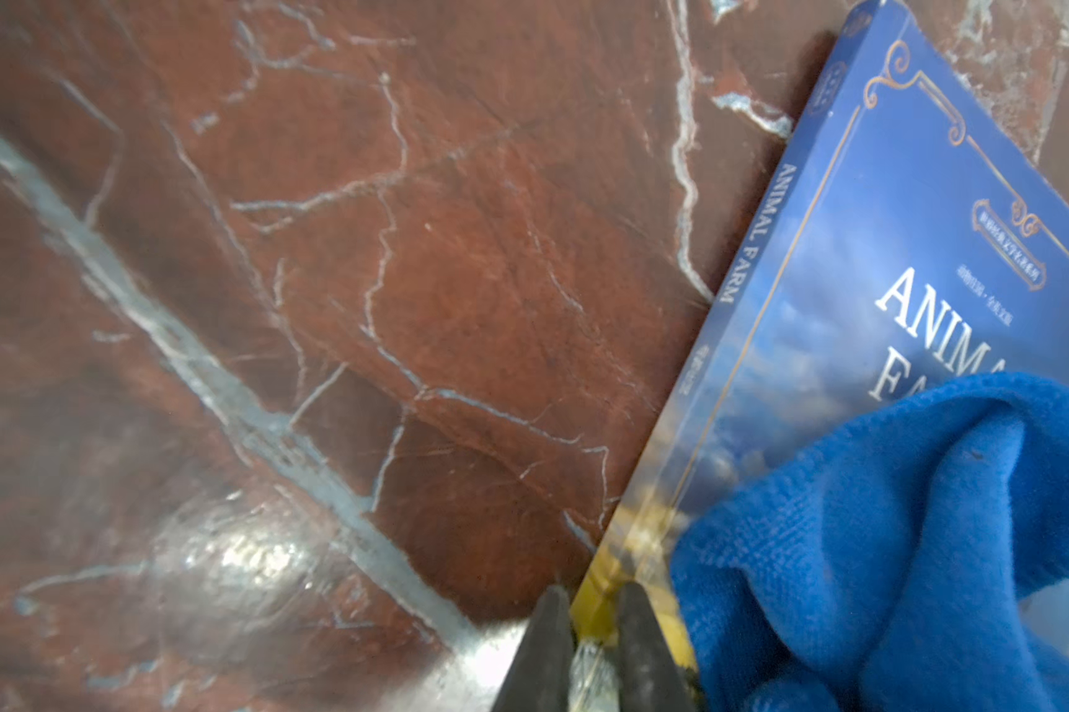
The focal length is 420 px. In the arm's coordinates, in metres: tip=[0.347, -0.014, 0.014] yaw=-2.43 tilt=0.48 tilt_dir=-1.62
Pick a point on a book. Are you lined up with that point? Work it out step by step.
Book: at (919, 267)
Going straight down, the gripper lands at: (593, 603)
Offset right in the picture ≈ 0.094 m
Offset up in the picture ≈ 0.074 m
Picture right, in the arm's axes = (cos(yaw), sin(yaw)) = (cos(-2.43), sin(-2.43)) = (-0.757, -0.653)
Picture up, in the arm's axes = (-sin(yaw), cos(yaw)) = (0.653, -0.757)
Move = offset right · picture right + offset up · picture up = 0.094 · (-0.757, -0.653) + 0.074 · (0.653, -0.757) = (-0.023, -0.117) m
Goal = tip + move = (0.347, -0.014) + (-0.023, -0.117) = (0.324, -0.131) m
Distance to move = √((-0.023)² + (-0.117)²) = 0.119 m
Lined up (within 0.02 m)? 0.119 ≥ 0.02, so no
